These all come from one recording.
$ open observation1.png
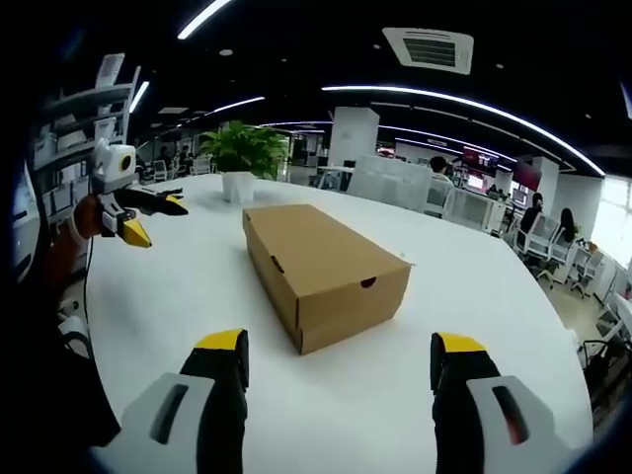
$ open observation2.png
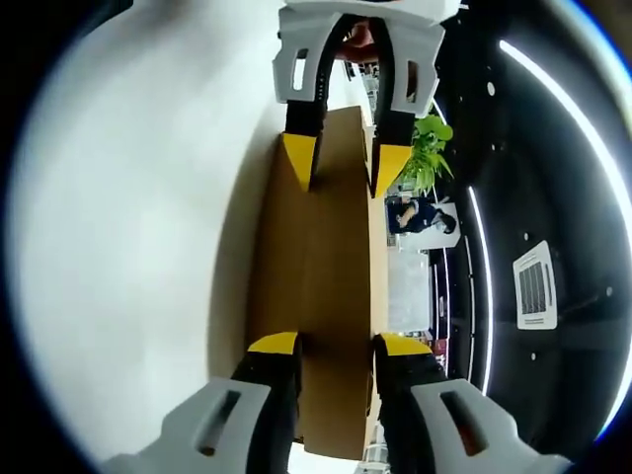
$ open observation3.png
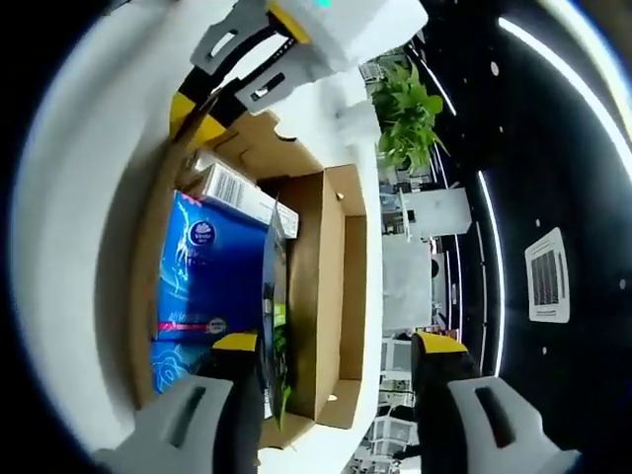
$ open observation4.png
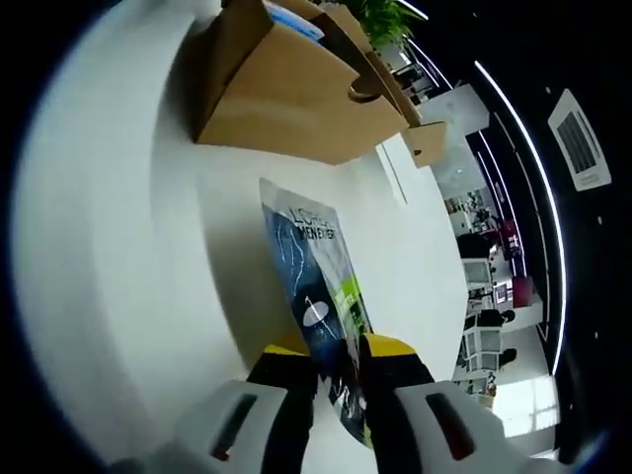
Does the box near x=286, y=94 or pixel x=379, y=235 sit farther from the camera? pixel x=379, y=235
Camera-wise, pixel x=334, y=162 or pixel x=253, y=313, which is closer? pixel x=253, y=313
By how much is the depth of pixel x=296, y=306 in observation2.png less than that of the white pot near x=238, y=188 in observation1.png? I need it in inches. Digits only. 24
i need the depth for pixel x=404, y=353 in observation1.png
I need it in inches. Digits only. 9
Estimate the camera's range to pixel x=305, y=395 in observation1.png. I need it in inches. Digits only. 7
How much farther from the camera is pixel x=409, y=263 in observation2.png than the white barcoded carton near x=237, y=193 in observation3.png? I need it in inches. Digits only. 39
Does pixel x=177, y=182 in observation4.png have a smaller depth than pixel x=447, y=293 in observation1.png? Yes
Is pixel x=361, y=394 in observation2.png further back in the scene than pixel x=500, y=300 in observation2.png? No
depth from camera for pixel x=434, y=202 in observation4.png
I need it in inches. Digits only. 24
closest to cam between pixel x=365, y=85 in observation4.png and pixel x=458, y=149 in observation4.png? pixel x=365, y=85 in observation4.png
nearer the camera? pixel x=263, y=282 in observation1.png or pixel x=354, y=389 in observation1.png pixel x=354, y=389 in observation1.png
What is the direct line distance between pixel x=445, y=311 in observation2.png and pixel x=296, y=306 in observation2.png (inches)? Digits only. 232
